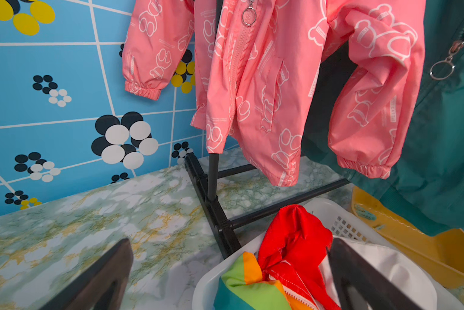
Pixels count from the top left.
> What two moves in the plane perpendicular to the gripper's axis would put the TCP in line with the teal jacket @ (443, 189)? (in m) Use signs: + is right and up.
0.308, -0.105
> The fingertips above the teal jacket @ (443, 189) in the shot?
no
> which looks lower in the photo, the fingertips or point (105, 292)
point (105, 292)
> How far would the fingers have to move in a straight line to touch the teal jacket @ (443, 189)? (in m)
0.362
